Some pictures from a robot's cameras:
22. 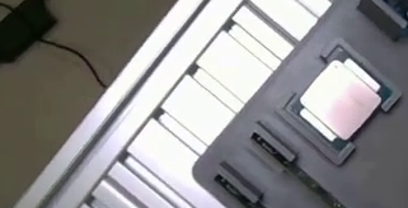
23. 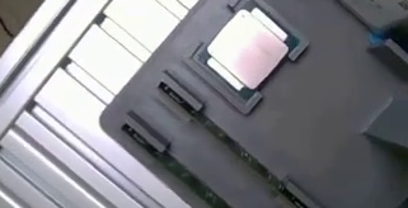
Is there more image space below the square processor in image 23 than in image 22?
yes
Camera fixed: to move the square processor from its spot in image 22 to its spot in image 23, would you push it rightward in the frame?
no
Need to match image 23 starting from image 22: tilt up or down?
down
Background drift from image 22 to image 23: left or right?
left
